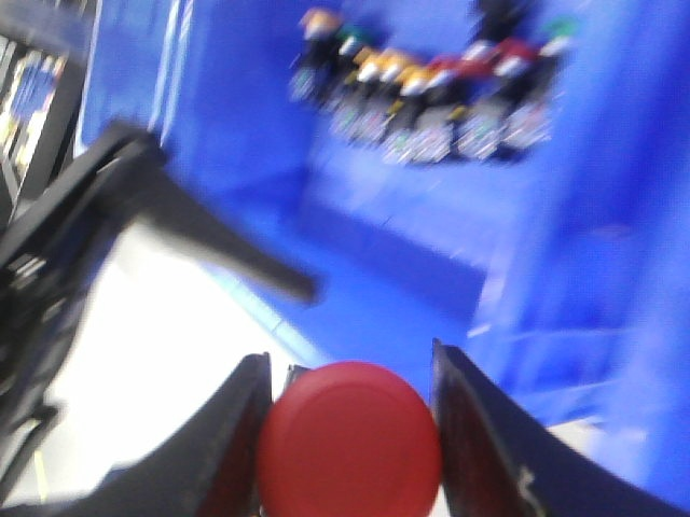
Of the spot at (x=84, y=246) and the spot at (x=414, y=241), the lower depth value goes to the spot at (x=84, y=246).
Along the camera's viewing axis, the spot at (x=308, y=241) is 57.7 cm out.
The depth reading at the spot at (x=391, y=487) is 10.5 cm.
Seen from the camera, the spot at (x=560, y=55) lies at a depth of 32.7 cm.
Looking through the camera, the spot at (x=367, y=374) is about 11.4 cm away.
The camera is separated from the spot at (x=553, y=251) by 19.1 cm.
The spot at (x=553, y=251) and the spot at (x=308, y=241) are 40.2 cm apart.
